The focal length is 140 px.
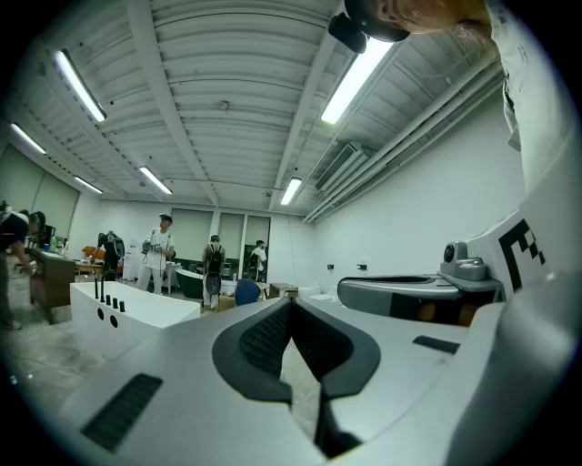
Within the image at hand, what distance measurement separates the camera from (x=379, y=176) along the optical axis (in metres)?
2.102

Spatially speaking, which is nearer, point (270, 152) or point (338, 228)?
point (270, 152)

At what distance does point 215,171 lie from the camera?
265.9 centimetres

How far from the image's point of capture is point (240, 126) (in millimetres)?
1631

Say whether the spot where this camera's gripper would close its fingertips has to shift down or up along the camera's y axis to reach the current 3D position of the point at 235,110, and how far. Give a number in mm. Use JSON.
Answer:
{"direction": "up", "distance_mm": 1605}

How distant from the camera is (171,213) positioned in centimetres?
379.9

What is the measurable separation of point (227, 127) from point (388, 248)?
3.068 meters

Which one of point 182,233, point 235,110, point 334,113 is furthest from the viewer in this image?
point 182,233

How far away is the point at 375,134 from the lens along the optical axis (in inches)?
62.86

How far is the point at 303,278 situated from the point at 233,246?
246.7 centimetres

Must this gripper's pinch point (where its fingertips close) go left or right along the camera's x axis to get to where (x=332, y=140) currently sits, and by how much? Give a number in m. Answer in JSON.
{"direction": "right", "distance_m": 0.598}

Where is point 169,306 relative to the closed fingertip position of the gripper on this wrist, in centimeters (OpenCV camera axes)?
(-123.0, 71.7, 93.3)

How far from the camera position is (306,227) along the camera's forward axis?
187.92 inches

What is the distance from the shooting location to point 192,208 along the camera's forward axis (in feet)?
12.987

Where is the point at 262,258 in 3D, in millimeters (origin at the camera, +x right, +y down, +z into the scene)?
(-752, 753, 3760)

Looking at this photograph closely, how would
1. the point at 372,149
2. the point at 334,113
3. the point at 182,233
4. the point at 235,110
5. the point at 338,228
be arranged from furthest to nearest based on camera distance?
the point at 182,233 > the point at 338,228 > the point at 372,149 > the point at 235,110 > the point at 334,113

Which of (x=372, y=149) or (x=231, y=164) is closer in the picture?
(x=372, y=149)

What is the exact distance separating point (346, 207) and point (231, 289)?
3.879m

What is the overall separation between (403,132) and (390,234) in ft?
4.876

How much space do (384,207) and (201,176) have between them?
364.8 cm

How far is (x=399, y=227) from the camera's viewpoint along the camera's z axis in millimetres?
1770

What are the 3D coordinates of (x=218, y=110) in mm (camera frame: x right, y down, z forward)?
(-922, -1572, 1345)

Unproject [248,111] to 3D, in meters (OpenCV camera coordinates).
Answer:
(-0.524, -1.541, 1.416)

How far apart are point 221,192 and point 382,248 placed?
4047 mm

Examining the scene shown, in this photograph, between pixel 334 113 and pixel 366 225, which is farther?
pixel 366 225

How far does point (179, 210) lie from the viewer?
3.882 m

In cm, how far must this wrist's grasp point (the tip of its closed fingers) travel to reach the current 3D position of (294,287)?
337.3
